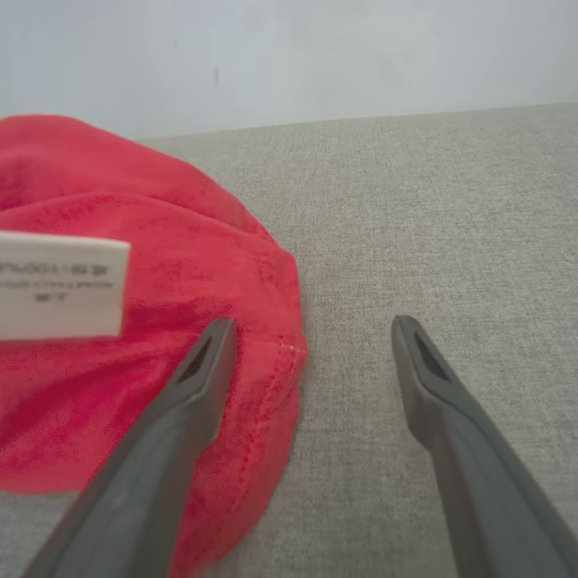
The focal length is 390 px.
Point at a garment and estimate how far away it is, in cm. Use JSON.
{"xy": [28, 406], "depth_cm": 9.4}
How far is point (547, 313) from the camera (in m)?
0.140
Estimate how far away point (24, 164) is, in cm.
11.0
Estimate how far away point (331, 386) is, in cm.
12.9
